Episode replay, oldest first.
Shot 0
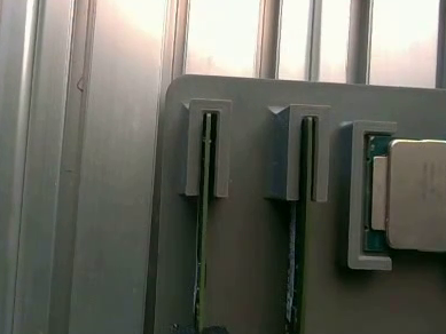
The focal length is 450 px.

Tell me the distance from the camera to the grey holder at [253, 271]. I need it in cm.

18.5 centimeters.

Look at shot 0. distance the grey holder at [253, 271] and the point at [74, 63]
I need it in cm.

11.6 centimeters.

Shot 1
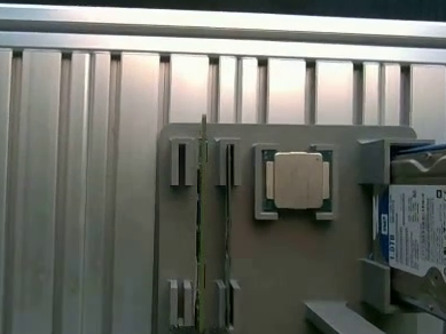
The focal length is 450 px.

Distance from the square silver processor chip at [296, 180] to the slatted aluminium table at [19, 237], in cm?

22.1 centimeters.

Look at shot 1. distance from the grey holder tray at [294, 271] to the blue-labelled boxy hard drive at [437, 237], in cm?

11.5 centimeters.

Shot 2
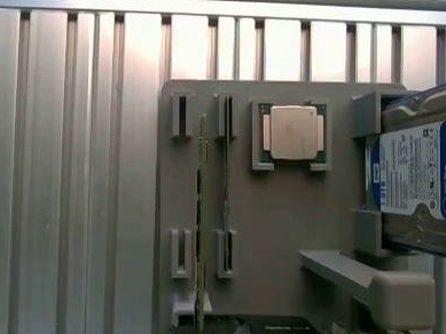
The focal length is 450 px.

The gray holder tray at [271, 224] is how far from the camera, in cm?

37.7 centimeters.

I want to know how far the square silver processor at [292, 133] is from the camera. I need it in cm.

36.9 centimeters.

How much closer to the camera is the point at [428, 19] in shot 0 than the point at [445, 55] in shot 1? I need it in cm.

18.8 centimeters.

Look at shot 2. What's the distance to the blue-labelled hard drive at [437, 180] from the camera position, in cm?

28.8 centimeters.

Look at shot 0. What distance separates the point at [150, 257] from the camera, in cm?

18.8 centimeters.

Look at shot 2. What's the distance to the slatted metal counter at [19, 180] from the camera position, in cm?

35.9 centimeters.

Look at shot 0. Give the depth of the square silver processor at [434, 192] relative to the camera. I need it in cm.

18.2 centimeters.

